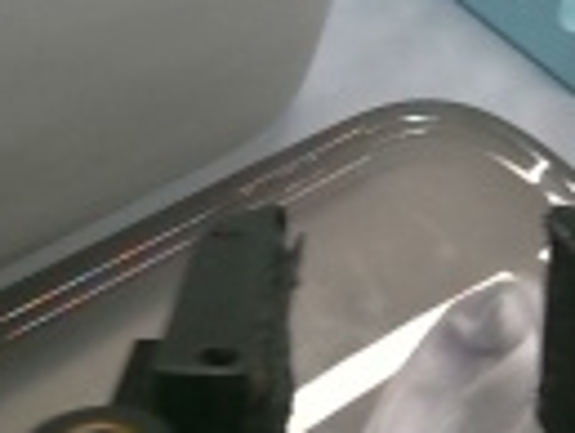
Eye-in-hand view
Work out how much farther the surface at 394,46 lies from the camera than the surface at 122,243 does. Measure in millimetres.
It's 59 mm farther away.
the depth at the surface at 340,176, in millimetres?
I'd say 222 mm.
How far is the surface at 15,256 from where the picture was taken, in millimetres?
Roughly 186 mm.
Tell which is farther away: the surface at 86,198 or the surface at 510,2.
the surface at 510,2
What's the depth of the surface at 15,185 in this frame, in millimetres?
It's roughly 168 mm from the lens.
